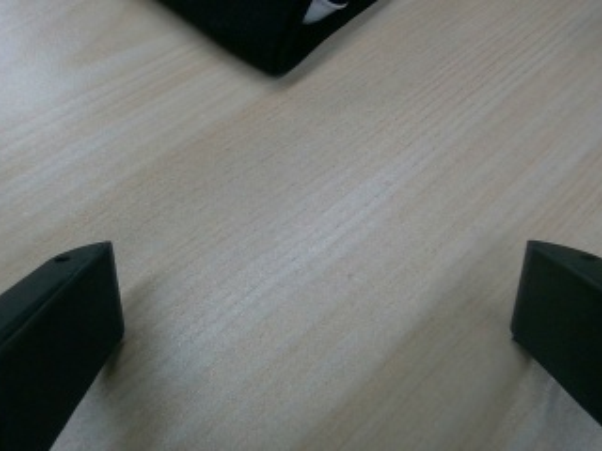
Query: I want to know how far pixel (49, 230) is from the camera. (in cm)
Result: Around 10.7 centimetres.
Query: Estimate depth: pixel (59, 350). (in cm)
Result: Around 6.2 centimetres.
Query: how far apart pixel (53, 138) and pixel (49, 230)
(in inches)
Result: Around 1.3 inches.
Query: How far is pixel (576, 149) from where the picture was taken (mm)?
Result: Around 129 millimetres.
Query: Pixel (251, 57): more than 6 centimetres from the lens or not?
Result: Yes.
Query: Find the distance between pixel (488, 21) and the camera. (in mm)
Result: Around 155 millimetres.
